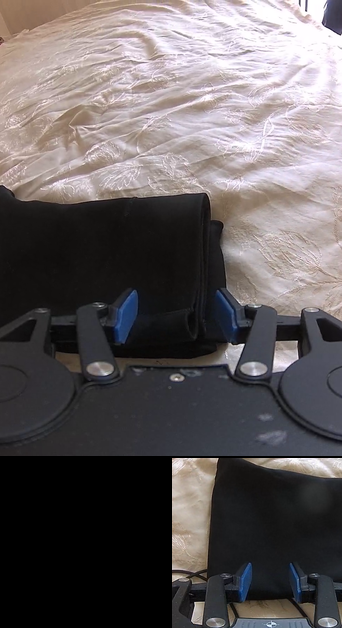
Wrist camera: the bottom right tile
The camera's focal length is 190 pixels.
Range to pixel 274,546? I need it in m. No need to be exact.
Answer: Its depth is about 0.25m.
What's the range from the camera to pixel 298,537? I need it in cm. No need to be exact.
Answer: Depth: 25cm.
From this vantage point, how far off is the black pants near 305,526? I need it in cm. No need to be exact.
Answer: 25cm or so.
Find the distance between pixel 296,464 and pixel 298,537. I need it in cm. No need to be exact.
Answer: Best guess: 13cm.
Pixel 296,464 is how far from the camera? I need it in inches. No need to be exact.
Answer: Depth: 11in.
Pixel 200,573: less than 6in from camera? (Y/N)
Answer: N
